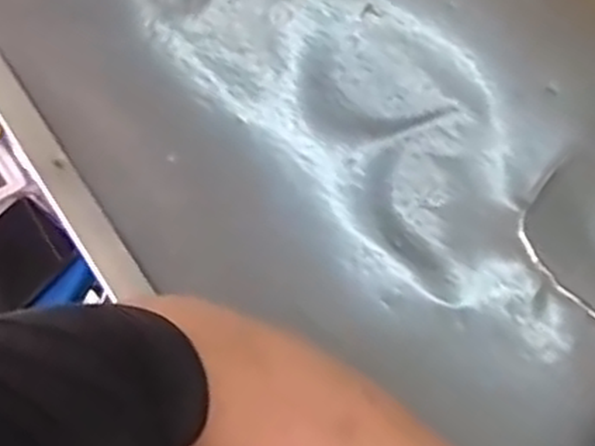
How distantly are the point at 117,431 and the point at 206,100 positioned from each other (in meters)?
0.332

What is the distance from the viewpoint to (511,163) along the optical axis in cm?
59.2

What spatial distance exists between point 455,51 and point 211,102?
0.189 metres

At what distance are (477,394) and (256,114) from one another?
0.773 ft

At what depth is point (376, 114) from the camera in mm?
599

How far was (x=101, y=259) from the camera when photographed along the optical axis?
53.5cm

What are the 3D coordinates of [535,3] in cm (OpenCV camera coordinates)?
(18.0, -17.1, 63.6)

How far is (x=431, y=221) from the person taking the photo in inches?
22.56

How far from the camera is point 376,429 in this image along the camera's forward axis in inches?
13.14

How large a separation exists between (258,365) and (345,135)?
0.288m

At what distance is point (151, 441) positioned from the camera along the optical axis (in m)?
0.306

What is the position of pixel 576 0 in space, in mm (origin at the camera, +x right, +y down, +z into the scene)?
(210, -173, 640)

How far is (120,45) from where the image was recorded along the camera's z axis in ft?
1.926

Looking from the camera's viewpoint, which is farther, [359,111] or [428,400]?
[359,111]

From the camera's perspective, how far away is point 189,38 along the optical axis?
597 mm

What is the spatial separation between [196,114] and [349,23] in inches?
5.61

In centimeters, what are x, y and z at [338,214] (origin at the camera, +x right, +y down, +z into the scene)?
(2.5, -0.8, 56.6)

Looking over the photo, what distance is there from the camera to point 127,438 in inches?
11.67

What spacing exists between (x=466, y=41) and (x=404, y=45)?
47 millimetres
